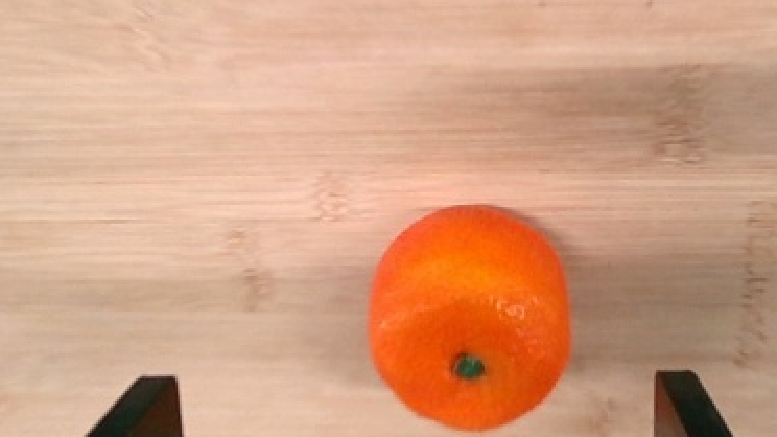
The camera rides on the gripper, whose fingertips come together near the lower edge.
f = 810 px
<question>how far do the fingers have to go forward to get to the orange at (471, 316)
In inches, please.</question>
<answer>Close to 3.2 inches.</answer>
